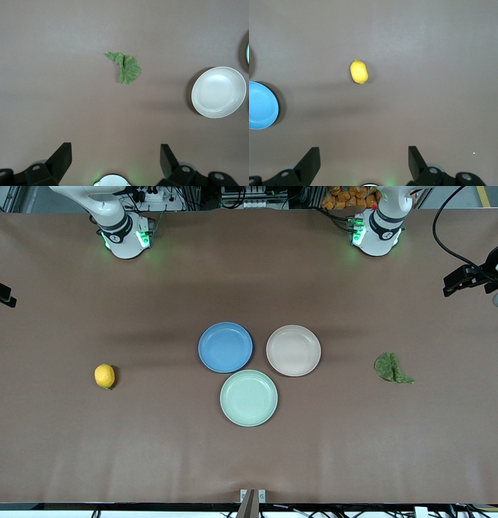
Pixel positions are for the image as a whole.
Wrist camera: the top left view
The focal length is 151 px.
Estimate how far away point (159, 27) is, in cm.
53.2
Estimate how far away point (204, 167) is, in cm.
66.2
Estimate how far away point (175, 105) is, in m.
0.600
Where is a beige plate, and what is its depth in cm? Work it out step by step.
Location: (218, 91)
Opposite edges: (198, 112), (238, 72)
Apparent span = sqrt((238 - 198)^2 + (112 - 72)^2) = 57 px
Actual span: about 19.9 cm
Distance = focal length * actual span / apparent span = 151 * 19.9 / 57 = 52.7 cm
